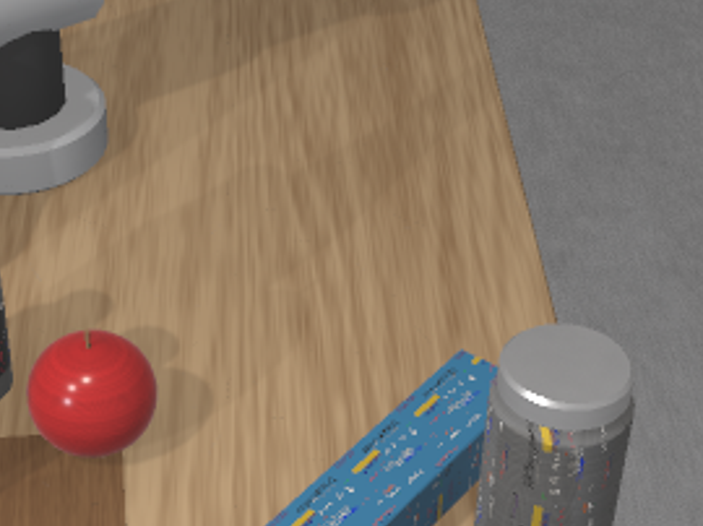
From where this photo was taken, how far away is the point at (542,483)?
70.0 cm
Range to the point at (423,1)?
127.0 cm
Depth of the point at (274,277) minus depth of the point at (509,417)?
28.5 cm
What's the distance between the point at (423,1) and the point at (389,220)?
29.3 cm
